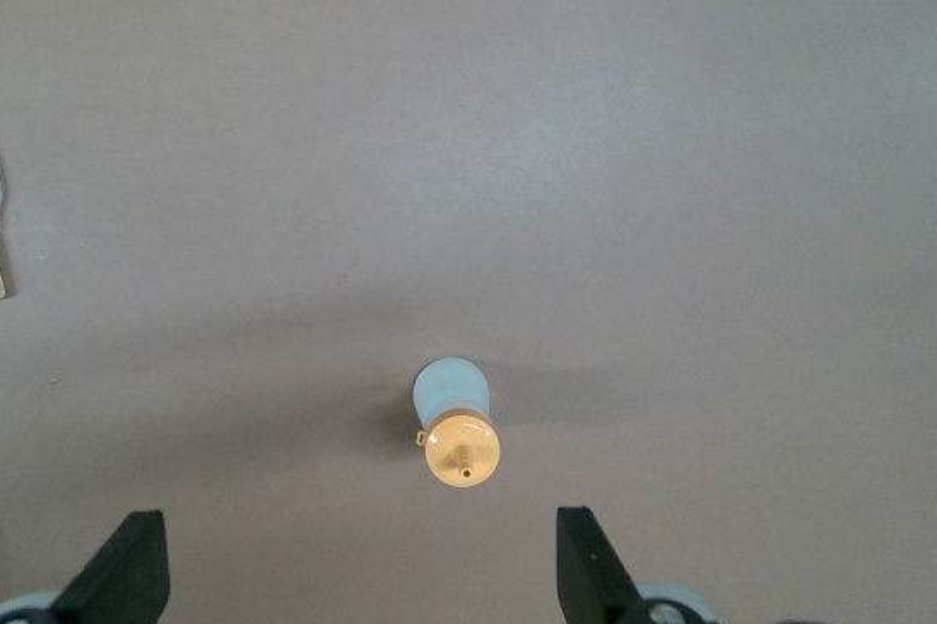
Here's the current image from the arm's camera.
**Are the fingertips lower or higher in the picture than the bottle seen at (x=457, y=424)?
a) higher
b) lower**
b

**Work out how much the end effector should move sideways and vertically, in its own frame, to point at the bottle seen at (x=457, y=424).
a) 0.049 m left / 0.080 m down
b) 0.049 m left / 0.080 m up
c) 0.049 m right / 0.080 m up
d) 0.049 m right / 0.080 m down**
d

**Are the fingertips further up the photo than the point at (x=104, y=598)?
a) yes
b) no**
a

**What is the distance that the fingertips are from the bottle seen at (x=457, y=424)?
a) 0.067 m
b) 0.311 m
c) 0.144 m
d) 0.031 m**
b

